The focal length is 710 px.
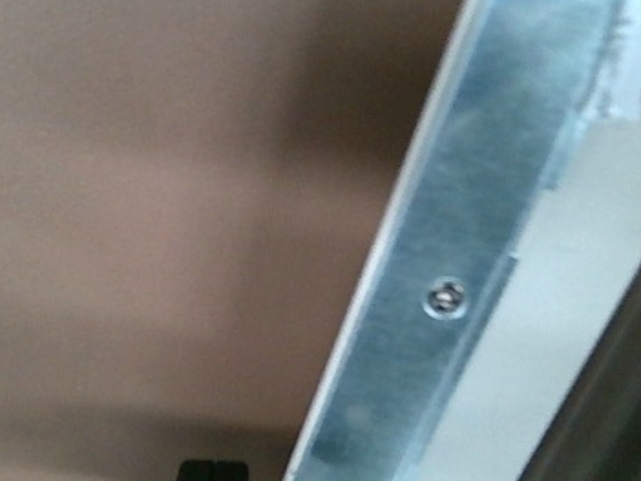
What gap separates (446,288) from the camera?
110mm

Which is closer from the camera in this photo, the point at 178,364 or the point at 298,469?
the point at 298,469

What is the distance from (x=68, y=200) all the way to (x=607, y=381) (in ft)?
0.41

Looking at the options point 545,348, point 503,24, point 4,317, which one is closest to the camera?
point 503,24

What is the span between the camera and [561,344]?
11.8 cm

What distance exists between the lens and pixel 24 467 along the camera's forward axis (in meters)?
0.16

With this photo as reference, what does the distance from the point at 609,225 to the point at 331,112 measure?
2.04 inches

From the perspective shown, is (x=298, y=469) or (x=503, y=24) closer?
(x=503, y=24)

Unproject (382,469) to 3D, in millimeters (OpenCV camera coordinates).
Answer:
(11, 40, 125)

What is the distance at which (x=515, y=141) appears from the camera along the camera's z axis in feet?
0.33

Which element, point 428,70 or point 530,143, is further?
point 428,70

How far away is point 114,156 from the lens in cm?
13.2

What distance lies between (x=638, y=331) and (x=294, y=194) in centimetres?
8.3

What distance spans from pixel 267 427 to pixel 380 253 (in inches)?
2.77

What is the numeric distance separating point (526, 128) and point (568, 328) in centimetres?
3.6

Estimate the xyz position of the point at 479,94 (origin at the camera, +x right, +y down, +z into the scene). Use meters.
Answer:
(0.022, -0.020, 0.098)

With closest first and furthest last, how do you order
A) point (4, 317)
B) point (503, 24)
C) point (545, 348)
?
point (503, 24) → point (545, 348) → point (4, 317)

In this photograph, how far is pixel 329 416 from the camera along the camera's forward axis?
120 millimetres

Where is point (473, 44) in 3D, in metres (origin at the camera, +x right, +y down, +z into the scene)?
(0.020, -0.026, 0.096)

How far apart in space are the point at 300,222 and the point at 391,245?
0.04 metres

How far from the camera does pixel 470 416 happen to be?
0.12 metres

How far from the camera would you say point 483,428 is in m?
0.12

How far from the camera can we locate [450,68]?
10.0cm
